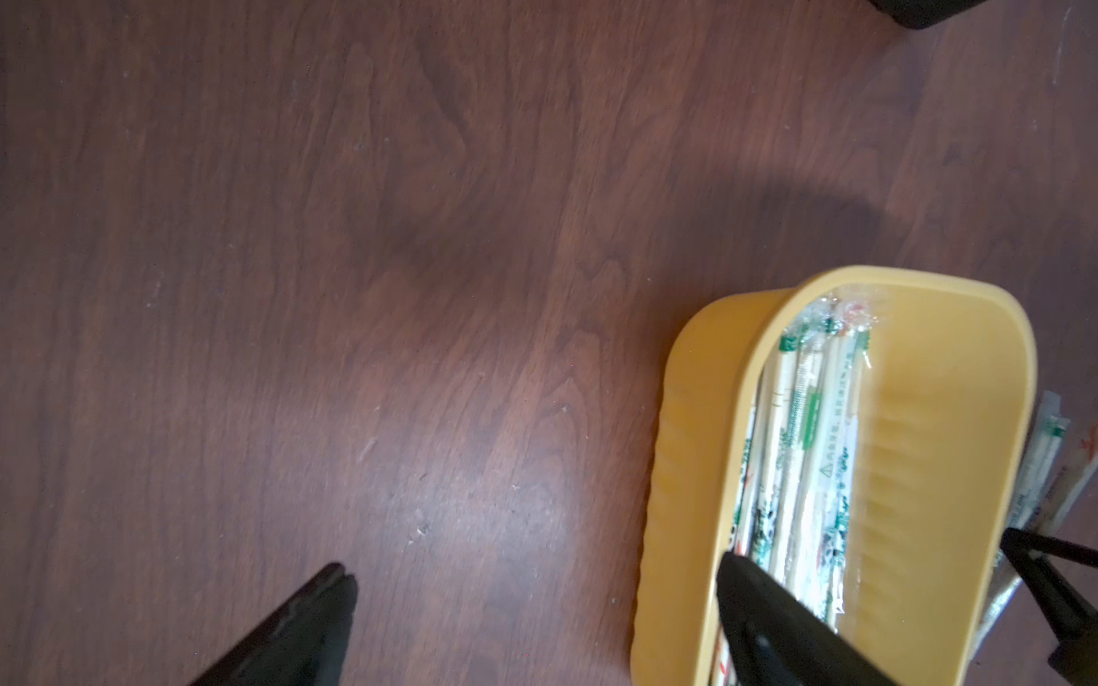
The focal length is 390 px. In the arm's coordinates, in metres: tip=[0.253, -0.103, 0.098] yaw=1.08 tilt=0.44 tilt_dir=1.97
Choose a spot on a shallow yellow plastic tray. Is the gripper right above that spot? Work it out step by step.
Shallow yellow plastic tray: pixel (943, 422)
Where the gripper would land: (489, 441)
Offset right in the picture ≈ 0.229 m
Offset up in the picture ≈ 0.000 m
Picture right, in the arm's axes = (cos(yaw), sin(yaw)) = (cos(1.08), sin(1.08)) = (0.471, 0.882)
Picture up, in the arm's axes = (-sin(yaw), cos(yaw)) = (-0.882, 0.471)
Move = offset right × picture right + offset up × picture up = 0.229 × (0.471, 0.882) + 0.000 × (-0.882, 0.471) = (0.108, 0.202) m
Goal = tip + move = (0.253, -0.103) + (0.108, 0.202) = (0.361, 0.099) m
Length of the move = √(0.108² + 0.202²) = 0.229 m
Lined up (within 0.02 m)? 0.229 ≥ 0.02, so no
